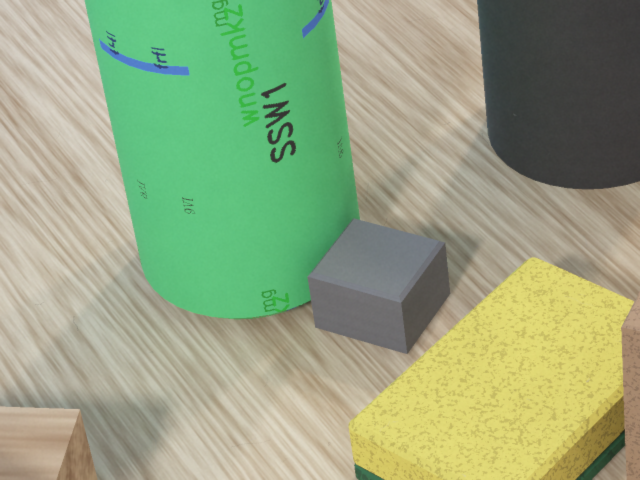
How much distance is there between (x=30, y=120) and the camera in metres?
0.86

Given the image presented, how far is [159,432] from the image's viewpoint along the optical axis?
72.2 cm

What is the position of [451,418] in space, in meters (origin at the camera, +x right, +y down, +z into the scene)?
(0.039, 0.053, 0.677)

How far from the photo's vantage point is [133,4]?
0.68 metres

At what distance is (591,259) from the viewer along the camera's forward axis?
2.500 feet

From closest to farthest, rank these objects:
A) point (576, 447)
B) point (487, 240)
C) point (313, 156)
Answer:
1. point (576, 447)
2. point (313, 156)
3. point (487, 240)

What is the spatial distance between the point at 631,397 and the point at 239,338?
15.9 centimetres

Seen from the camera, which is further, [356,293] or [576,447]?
[356,293]

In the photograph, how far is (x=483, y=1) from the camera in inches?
30.32

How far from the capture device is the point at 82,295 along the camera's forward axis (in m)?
0.78

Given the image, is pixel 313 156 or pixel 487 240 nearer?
pixel 313 156

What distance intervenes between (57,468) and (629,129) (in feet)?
0.80

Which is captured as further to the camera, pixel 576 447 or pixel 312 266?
pixel 312 266

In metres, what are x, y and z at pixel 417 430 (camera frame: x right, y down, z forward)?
(0.029, 0.057, 0.675)

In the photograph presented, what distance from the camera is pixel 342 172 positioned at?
2.433 feet

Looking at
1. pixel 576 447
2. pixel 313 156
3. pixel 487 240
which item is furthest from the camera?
pixel 487 240

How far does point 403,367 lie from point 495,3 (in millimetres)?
128

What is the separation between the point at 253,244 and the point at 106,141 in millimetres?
132

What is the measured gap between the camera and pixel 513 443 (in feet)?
2.19

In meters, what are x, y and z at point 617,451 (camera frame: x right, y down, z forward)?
(0.091, 0.064, 0.691)

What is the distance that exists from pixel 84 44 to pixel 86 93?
3.3 centimetres

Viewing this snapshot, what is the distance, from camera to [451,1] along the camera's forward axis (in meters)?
0.89

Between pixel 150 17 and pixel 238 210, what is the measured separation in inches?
3.02
